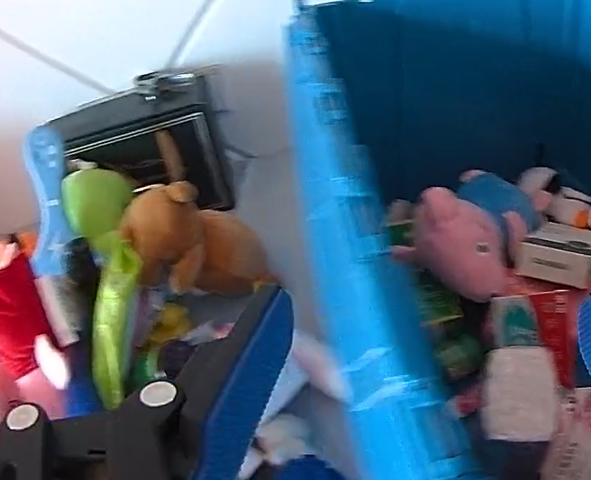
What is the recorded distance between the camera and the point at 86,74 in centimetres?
70.5

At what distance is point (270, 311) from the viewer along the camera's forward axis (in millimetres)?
114

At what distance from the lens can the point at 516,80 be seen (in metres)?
0.56

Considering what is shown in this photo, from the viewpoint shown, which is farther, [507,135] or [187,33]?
[187,33]

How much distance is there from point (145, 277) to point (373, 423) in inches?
15.66

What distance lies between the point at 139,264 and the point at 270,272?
0.17m

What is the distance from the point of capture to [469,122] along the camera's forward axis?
0.59 m

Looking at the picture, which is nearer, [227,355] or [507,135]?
[227,355]

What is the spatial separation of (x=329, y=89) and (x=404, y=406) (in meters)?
0.23

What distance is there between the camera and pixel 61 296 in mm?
459

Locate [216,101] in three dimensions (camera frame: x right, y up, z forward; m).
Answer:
(-0.132, 0.213, 0.776)

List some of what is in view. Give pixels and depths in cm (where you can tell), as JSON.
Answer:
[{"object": "black box", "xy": [139, 142], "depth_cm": 64.6}, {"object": "red cup", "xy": [0, 313]}, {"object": "green toy", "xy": [98, 215], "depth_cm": 59.8}, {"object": "pink pig plush", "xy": [466, 236], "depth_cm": 45.1}, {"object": "brown bear plush", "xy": [196, 240], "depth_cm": 53.4}]

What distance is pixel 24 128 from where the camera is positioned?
0.73 metres

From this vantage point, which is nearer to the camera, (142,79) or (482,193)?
(482,193)

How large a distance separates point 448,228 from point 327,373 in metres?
0.18

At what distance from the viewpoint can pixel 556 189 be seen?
55.5 centimetres

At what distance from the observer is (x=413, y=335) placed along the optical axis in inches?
6.58

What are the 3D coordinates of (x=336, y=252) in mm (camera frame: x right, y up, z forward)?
(18, -6, 223)
